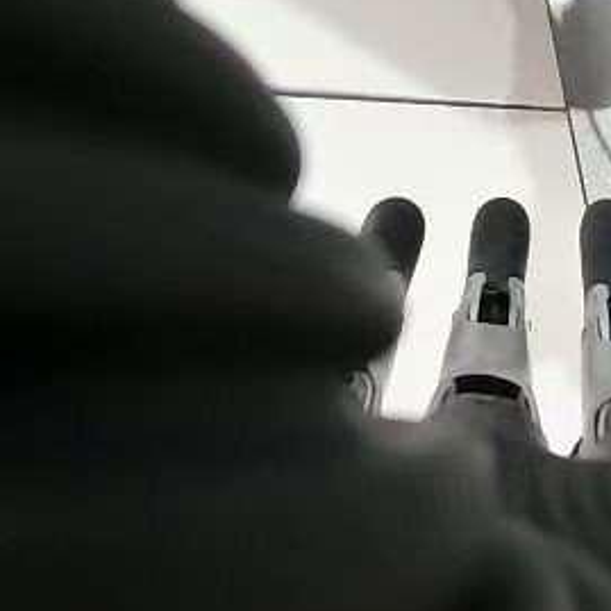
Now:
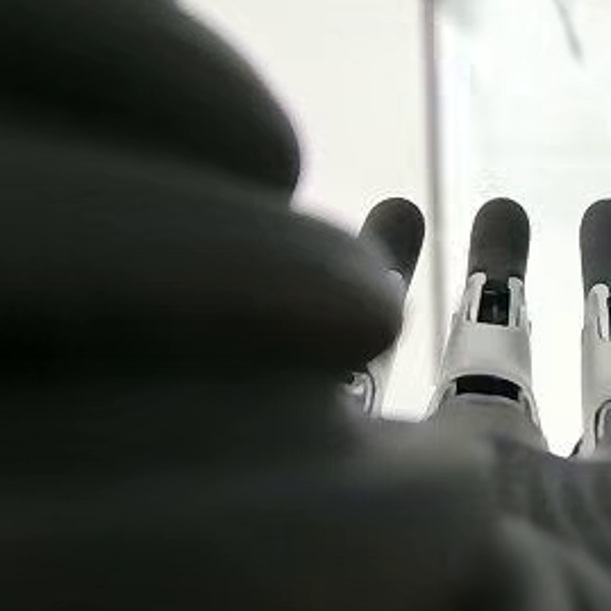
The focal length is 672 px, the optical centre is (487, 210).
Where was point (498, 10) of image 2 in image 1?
out of view
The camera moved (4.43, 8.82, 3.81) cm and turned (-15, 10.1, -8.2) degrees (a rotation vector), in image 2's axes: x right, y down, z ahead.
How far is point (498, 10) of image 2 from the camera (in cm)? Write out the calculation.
Same point in image 1: out of view, so can't triangulate
Depth by eye ≈ 55.5 cm
